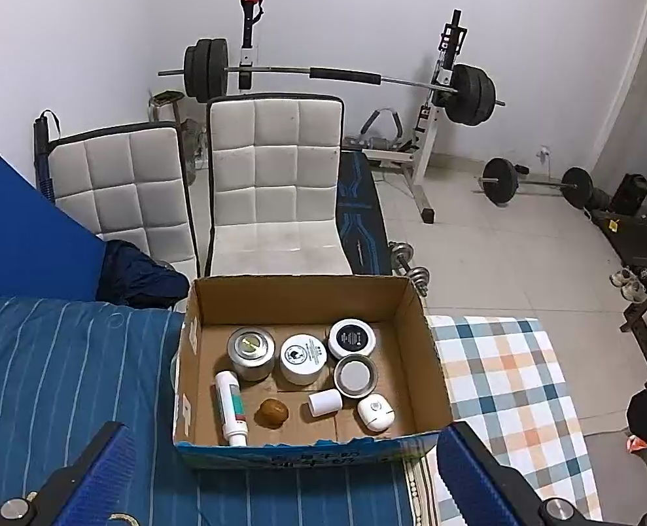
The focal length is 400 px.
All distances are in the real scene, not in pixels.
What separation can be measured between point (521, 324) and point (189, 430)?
62.7 cm

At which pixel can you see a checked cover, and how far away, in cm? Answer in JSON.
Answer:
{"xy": [498, 364], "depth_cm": 64.3}

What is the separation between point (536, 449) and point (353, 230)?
1.29 meters

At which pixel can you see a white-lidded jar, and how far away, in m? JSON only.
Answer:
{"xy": [302, 357], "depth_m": 0.566}

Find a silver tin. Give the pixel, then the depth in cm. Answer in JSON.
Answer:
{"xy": [252, 350], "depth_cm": 54.2}

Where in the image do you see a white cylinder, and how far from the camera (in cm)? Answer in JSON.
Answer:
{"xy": [324, 401], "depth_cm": 53.1}

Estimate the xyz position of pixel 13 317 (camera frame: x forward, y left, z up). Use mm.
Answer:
(532, 527, -79)

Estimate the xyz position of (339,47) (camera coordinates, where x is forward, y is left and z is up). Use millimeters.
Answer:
(1926, -107, 1154)

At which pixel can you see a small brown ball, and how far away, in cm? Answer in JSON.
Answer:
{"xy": [271, 412], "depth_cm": 51.1}

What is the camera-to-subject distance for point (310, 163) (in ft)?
3.91

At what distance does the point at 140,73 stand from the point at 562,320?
2.35 m

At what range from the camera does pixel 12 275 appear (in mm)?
639

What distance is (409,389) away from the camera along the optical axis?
0.58m

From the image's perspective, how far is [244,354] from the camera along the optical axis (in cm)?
53.6

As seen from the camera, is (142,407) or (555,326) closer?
(142,407)

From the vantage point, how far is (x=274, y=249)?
1.22 metres

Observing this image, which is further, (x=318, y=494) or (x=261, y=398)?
(x=261, y=398)

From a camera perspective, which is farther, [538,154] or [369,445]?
[538,154]

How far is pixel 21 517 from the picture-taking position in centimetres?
5.4

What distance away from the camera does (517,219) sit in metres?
2.28

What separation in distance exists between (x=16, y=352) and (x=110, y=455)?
0.60m

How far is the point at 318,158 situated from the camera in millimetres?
1188

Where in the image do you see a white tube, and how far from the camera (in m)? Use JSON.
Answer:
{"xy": [231, 406], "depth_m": 0.498}
